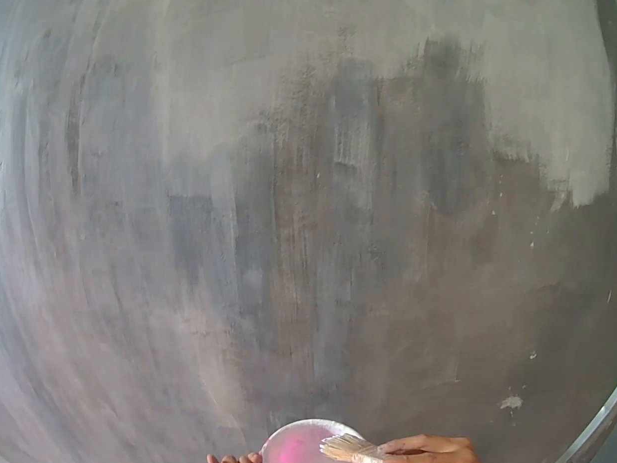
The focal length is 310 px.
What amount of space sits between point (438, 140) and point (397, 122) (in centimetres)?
6.8

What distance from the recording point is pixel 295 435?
13.62 inches

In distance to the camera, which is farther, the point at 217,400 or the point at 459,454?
the point at 217,400

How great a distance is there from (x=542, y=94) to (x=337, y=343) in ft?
1.92

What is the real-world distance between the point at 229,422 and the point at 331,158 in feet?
1.82

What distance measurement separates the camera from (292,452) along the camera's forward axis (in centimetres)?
34.8

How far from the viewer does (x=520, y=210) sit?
0.44 meters

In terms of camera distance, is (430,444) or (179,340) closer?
(430,444)

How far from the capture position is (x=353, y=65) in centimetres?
39.5

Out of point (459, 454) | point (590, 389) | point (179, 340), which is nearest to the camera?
point (459, 454)

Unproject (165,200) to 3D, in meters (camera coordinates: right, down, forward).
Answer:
(-0.225, -0.052, 0.446)

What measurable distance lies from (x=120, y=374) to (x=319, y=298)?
47.7 centimetres

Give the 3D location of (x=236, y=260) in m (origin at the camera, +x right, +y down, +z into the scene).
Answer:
(-0.112, 0.042, 0.469)

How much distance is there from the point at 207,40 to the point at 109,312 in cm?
49.9

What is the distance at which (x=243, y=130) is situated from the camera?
0.42 metres

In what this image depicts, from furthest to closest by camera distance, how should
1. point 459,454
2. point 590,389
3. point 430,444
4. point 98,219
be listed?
1. point 590,389
2. point 98,219
3. point 430,444
4. point 459,454

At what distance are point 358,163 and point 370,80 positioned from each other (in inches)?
4.97

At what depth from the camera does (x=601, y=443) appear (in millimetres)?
688

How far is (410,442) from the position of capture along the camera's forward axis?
0.792 ft

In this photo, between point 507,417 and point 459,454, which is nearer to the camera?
point 459,454

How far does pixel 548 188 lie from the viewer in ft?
1.41

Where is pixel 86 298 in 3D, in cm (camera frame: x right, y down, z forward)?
(-44.8, 11.2, 48.3)

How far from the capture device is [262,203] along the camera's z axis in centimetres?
44.6
